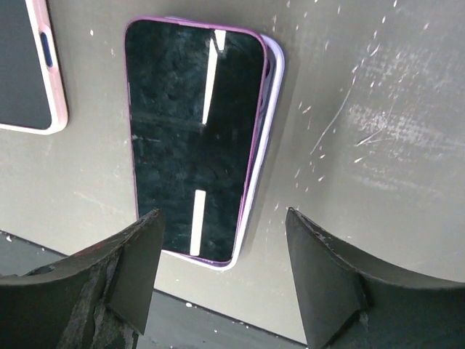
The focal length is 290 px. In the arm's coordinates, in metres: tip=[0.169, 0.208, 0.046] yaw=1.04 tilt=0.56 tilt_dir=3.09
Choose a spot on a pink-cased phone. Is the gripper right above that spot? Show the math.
Pink-cased phone: pixel (51, 58)
Spot straight below the gripper: (237, 195)
Offset right in the image ≈ -0.119 m
Offset up in the image ≈ 0.076 m
Image right, in the arm's axes = (cos(yaw), sin(yaw)) = (cos(1.04), sin(1.04)) = (0.506, 0.862)
Image up, in the arm's axes = (-sin(yaw), cos(yaw)) = (-0.862, 0.506)
Move = offset right · image right + offset up · image up = -0.119 · (0.506, 0.862) + 0.076 · (-0.862, 0.506) = (-0.126, -0.064) m
New position = tip + move = (0.169, 0.208) + (-0.126, -0.064) = (0.043, 0.144) m
Distance to move = √((-0.126)² + (-0.064)²) = 0.141 m
Lined up (within 0.02 m)? 0.141 ≥ 0.02, so no
